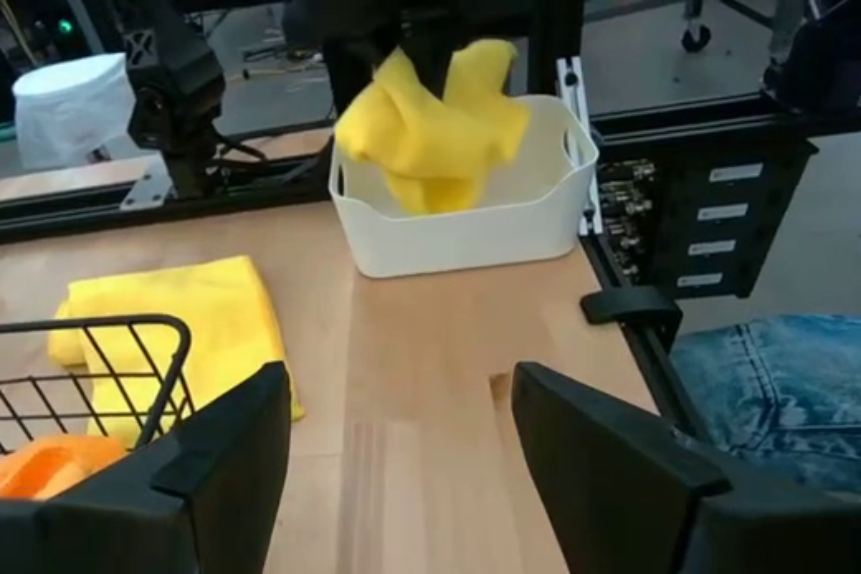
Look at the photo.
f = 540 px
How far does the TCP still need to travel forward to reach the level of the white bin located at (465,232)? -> To be level with the white bin located at (465,232), the gripper must still advance 30.4 centimetres.
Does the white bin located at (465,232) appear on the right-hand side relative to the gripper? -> Yes.
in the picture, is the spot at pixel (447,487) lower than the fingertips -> Yes.
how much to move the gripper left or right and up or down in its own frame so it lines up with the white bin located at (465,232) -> The sideways and vertical offset from the gripper's axis to the white bin located at (465,232) is 7.4 centimetres right and 3.2 centimetres down.
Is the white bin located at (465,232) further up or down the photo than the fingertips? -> The white bin located at (465,232) is further up in the photo.
